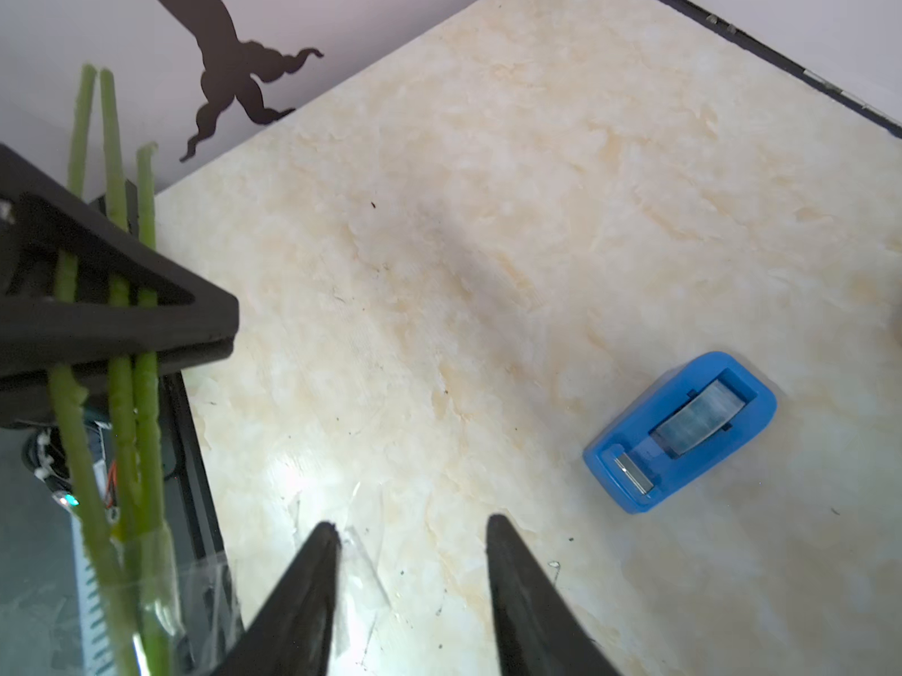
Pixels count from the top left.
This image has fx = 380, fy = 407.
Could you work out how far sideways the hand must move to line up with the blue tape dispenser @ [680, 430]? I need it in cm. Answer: Maybe 17.7 cm right.
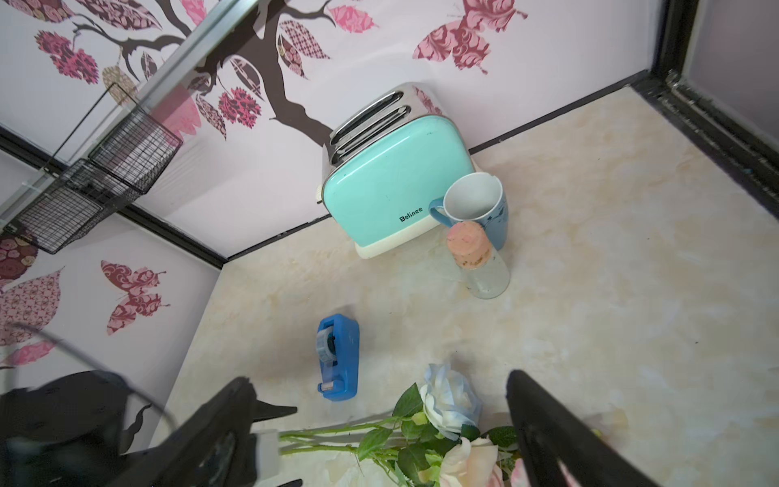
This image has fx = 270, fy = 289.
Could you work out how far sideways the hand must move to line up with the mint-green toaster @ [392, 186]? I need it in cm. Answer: Maybe 1.6 cm right.
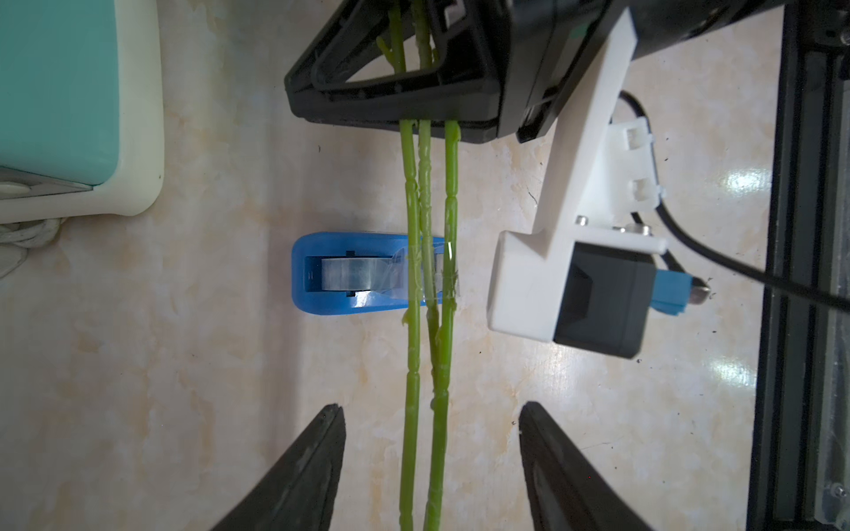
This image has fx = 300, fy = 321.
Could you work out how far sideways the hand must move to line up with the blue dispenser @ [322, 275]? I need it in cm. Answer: Maybe 7.2 cm left.
